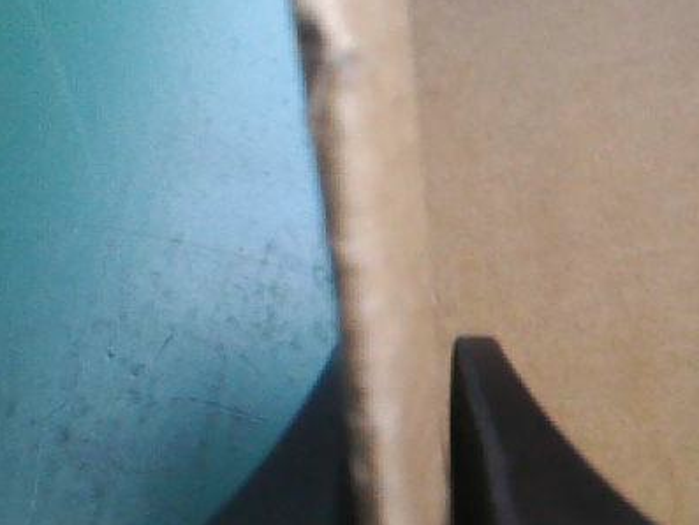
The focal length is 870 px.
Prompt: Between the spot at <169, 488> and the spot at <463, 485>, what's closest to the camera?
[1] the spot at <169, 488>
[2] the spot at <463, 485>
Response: 2

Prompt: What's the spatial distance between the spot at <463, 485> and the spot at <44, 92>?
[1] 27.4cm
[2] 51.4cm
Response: 1

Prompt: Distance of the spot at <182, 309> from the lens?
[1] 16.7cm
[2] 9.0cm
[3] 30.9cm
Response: 3

